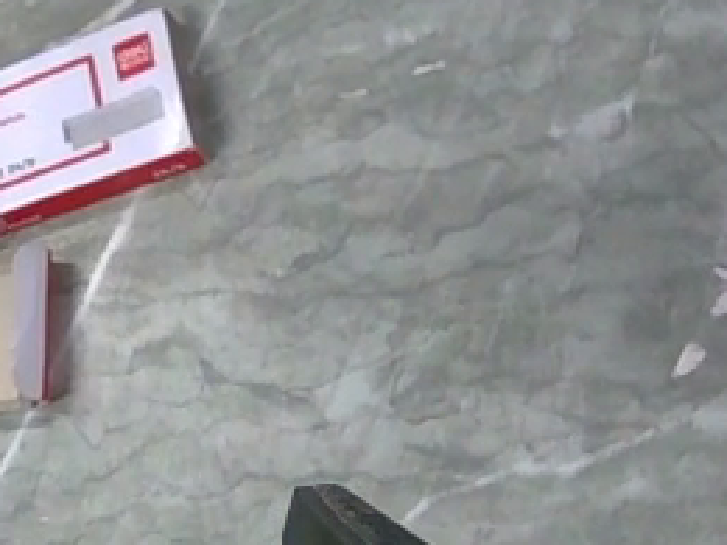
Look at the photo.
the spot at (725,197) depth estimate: 267 millimeters
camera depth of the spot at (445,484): 263 millimeters
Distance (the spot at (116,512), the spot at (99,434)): 19 millimeters
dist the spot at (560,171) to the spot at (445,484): 70 millimeters
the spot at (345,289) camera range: 278 millimeters
